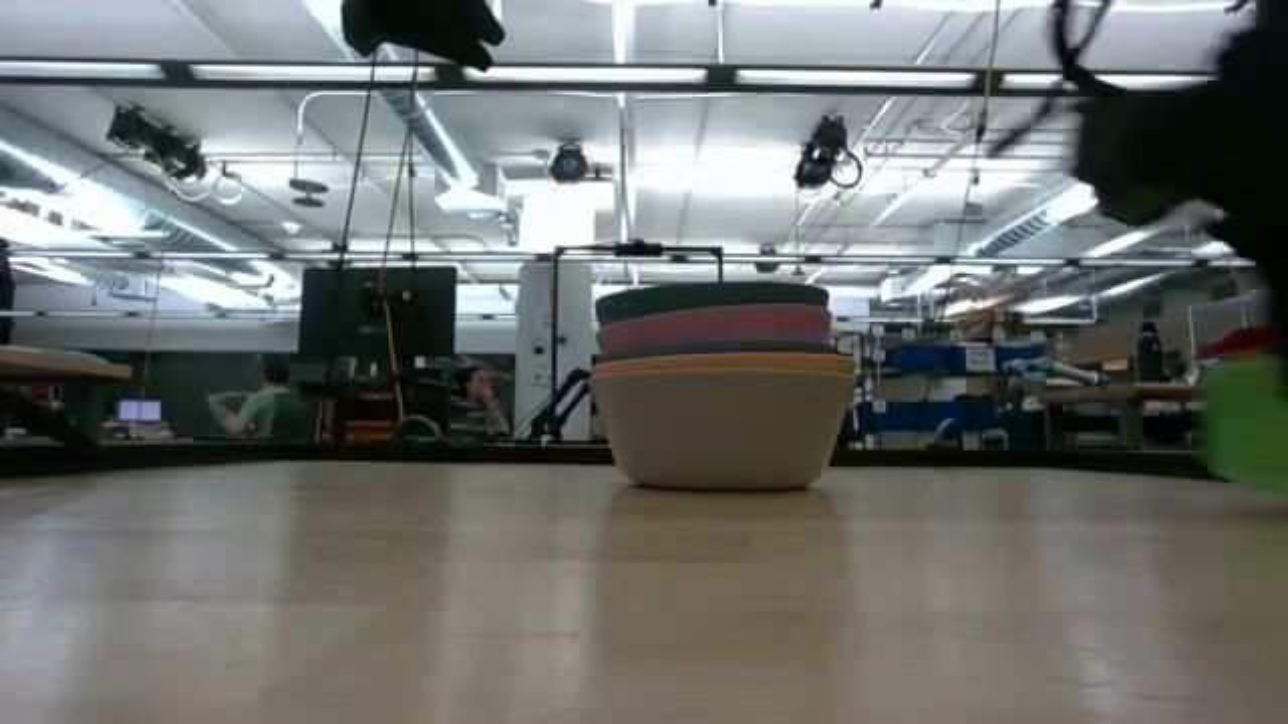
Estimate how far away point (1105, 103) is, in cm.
28.2
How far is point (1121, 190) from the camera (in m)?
0.289
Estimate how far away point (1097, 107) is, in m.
0.284
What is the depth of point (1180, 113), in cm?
21.1
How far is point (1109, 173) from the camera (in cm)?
28.6
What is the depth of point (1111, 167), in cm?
28.1
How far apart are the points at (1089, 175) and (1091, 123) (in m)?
0.023
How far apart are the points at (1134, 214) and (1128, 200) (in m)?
0.017
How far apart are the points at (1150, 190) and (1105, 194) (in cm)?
6.6
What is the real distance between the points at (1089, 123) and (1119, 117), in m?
0.012
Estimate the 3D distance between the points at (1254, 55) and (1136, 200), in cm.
6.4
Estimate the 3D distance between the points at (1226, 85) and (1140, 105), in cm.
7.6
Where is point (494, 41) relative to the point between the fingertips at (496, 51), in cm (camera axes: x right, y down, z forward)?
0.4, 0.5, -2.5
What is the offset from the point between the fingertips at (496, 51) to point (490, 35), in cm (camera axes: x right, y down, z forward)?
0.2, 0.3, -2.7
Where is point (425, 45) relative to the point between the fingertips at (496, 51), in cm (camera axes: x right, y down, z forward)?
-4.9, -0.6, 0.4
